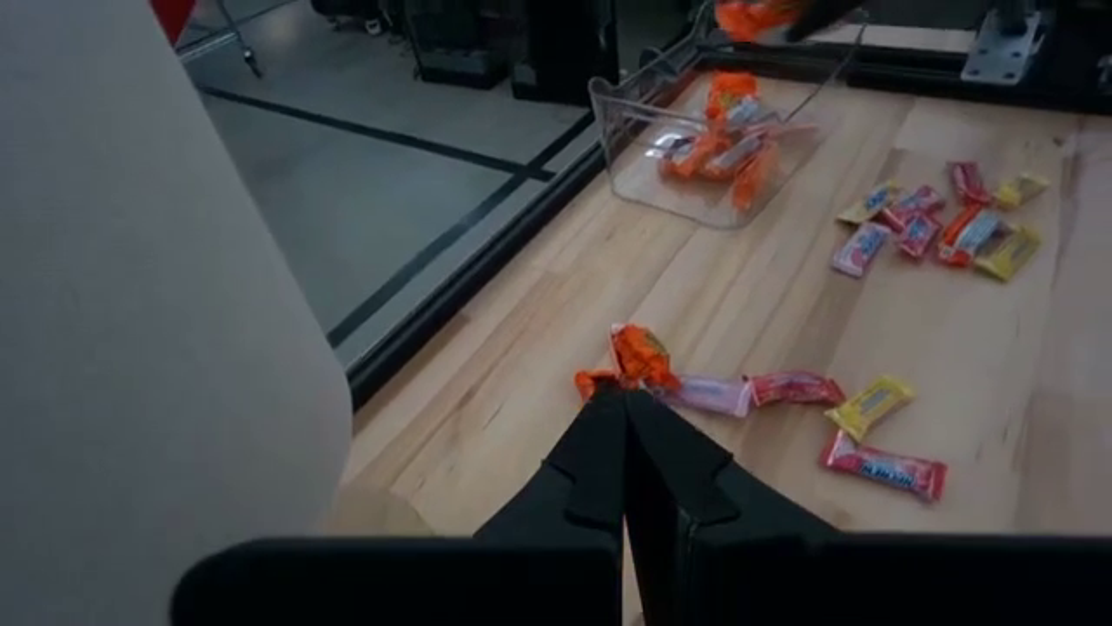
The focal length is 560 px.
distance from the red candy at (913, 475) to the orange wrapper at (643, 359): 168 mm.
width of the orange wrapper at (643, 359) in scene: 35 mm.
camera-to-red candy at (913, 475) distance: 313 mm.
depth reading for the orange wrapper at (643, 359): 380 mm.
